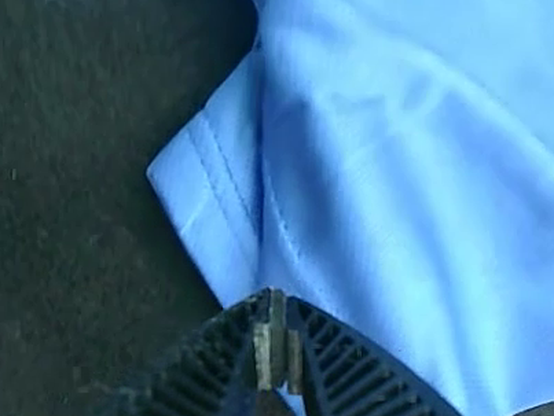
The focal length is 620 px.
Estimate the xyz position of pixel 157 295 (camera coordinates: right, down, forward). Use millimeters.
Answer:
(-31, 23, 164)

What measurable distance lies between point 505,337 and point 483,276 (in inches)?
0.77

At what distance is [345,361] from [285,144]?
54 mm

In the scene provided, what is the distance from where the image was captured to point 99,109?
14.9 cm

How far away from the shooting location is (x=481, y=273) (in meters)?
0.154

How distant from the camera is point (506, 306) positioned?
0.158m

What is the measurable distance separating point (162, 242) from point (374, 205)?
56 millimetres

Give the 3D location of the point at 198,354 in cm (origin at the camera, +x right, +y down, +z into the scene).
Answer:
(-1.4, 2.6, 10.9)

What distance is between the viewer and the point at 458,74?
0.460 ft

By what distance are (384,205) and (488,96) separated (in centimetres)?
3.6

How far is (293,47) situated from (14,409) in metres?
0.125

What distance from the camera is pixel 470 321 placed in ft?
0.512

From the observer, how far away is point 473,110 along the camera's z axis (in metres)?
0.142

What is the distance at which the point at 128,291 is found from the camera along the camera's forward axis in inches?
6.45

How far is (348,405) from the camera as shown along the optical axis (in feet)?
0.318

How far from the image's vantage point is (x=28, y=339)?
0.554 ft

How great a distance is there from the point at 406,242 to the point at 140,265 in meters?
0.068

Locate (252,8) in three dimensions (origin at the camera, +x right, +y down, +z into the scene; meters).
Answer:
(-0.005, -0.045, 0.141)
